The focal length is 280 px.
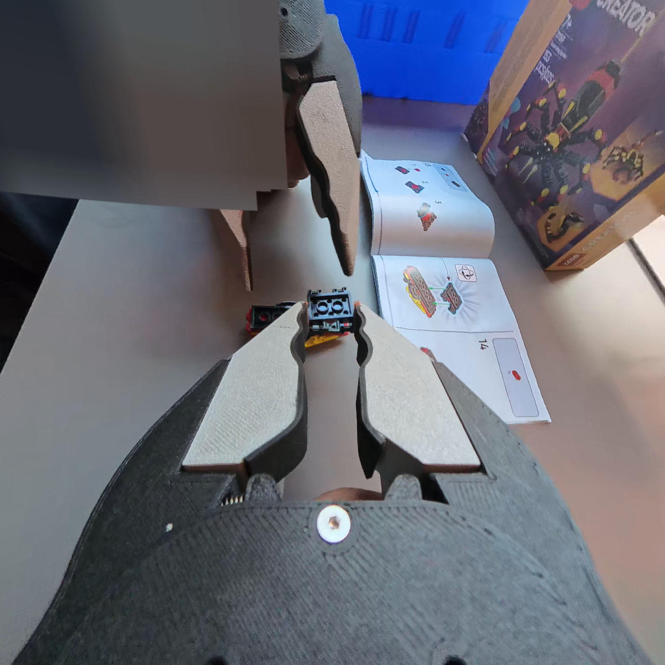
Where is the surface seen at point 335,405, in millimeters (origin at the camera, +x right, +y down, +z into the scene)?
(2, 45, 171)

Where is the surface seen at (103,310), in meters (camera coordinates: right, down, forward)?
(-0.150, -0.014, 0.183)

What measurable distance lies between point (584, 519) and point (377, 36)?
439mm

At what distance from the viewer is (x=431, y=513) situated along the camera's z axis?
0.168ft

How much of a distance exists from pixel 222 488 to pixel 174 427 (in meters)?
0.023

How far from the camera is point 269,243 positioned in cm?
22.3

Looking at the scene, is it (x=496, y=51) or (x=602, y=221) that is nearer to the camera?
(x=602, y=221)

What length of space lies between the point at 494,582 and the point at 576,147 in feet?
0.926

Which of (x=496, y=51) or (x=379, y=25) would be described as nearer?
(x=379, y=25)

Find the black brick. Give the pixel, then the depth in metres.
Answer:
(330, 306), 0.152 metres

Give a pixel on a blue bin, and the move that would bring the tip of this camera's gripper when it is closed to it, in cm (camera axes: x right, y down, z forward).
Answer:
(414, 54), offset (8.9, -28.7, 14.9)

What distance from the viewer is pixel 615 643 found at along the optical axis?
0.041m

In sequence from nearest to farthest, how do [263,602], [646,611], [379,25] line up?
[263,602], [646,611], [379,25]

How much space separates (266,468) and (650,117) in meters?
0.274

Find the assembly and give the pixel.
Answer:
[264, 318]

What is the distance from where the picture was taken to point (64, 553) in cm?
12.8

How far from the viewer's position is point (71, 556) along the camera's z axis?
12.7 centimetres

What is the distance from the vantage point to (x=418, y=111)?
0.336 metres

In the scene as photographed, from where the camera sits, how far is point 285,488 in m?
0.149

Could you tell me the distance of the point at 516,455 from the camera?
66 millimetres
